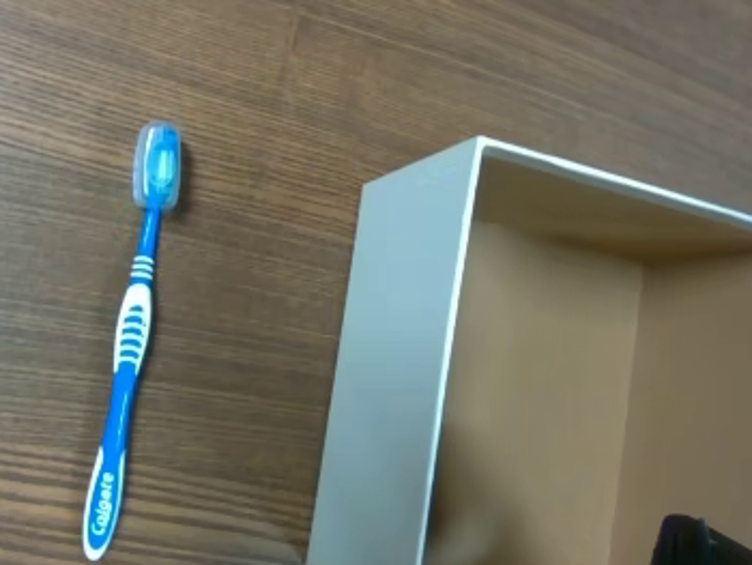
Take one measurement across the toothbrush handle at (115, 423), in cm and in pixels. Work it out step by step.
Physical span ≈ 12.8 cm
Endpoints: (93, 560), (144, 257)
Span in the image = √((144 − 93)² + (560 − 257)²) = 307 px
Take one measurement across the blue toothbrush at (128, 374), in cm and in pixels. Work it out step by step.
Physical span ≈ 18.0 cm
Endpoints: (103, 553), (164, 123)
Span in the image = √((164 − 103)² + (553 − 123)²) = 434 px
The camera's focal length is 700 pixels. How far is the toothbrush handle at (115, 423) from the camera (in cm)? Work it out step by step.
Distance from the camera = focal length × physical span / span in the image = 700 × 12.8 / 307 = 29.2 cm
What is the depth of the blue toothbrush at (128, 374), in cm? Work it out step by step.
Distance from the camera = focal length × physical span / span in the image = 700 × 18.0 / 434 = 29.0 cm
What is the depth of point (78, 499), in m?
0.294
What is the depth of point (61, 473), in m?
0.292
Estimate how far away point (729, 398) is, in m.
0.336
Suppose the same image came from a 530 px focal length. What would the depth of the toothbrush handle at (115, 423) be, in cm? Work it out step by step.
Distance from the camera = focal length × physical span / span in the image = 530 × 12.8 / 307 = 22.1 cm
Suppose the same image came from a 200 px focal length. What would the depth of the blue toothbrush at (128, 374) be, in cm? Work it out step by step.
Distance from the camera = focal length × physical span / span in the image = 200 × 18.0 / 434 = 8.3 cm
